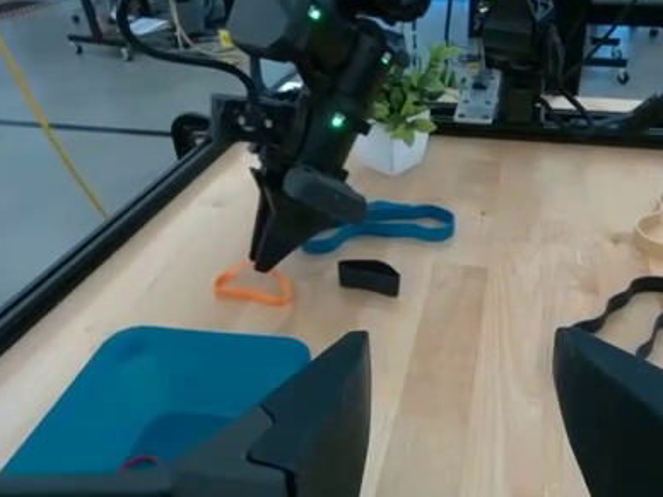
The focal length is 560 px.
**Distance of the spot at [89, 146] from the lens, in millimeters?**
around 2965 mm

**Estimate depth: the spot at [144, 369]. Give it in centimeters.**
around 35.7 cm

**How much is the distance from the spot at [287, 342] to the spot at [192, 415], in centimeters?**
around 9.6 cm

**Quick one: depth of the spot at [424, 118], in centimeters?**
around 55.1 cm

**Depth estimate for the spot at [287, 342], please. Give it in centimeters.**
around 32.4 cm

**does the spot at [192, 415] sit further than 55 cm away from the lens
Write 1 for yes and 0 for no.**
0

